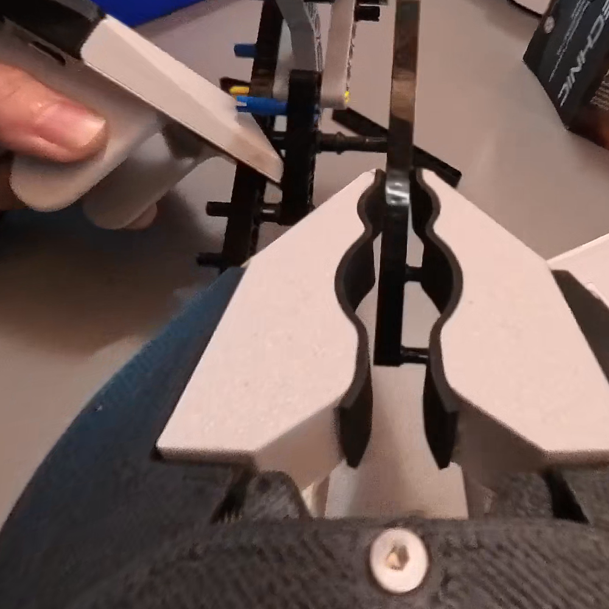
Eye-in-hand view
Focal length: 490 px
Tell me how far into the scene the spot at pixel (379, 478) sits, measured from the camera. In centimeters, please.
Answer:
17.6 centimeters or so.
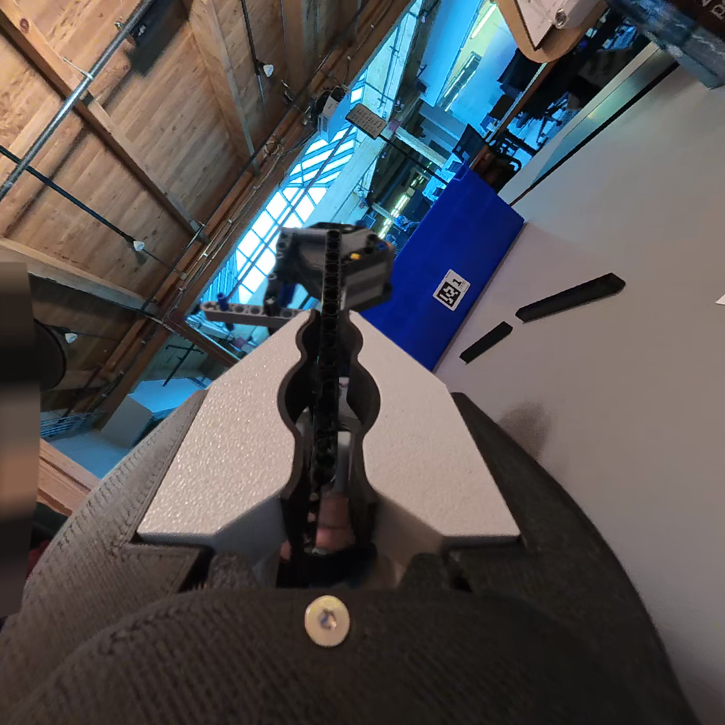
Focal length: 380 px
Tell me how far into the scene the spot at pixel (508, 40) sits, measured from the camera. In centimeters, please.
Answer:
483.8 centimeters or so.
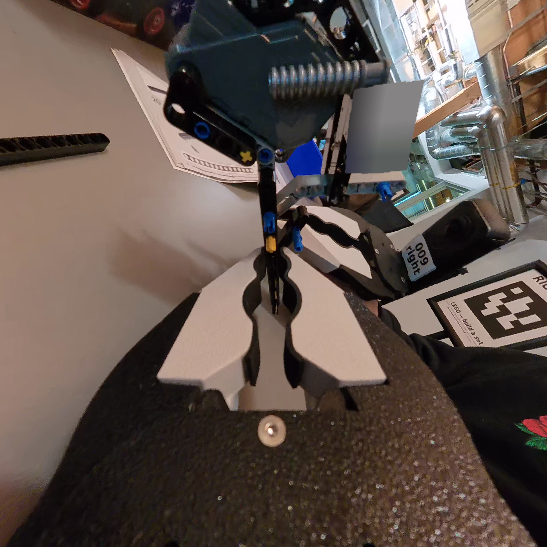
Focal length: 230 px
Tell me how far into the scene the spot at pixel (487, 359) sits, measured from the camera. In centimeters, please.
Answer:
32.9 centimeters or so.
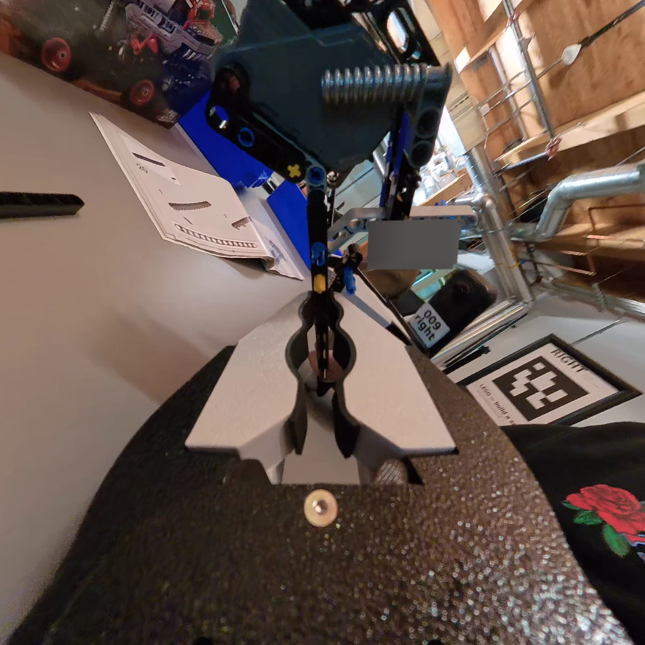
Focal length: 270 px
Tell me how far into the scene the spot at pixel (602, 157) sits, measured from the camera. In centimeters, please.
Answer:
266.1 centimeters or so.
